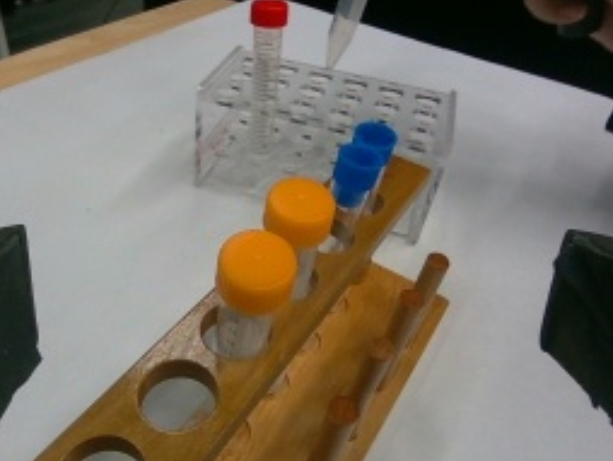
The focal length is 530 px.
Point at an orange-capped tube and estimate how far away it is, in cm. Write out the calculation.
Pixel: (254, 278)
Edges: (218, 293), (290, 293)
Apparent size = 290 - 218 = 72 px
True size ≈ 1.9 cm
Depth = focal length * true size / apparent size = 530 * 1.9 / 72 = 14.0 cm
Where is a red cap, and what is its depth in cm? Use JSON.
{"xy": [269, 10], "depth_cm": 28.3}
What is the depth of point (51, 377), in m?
0.25
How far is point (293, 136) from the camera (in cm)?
32.3
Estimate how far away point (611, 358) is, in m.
0.07
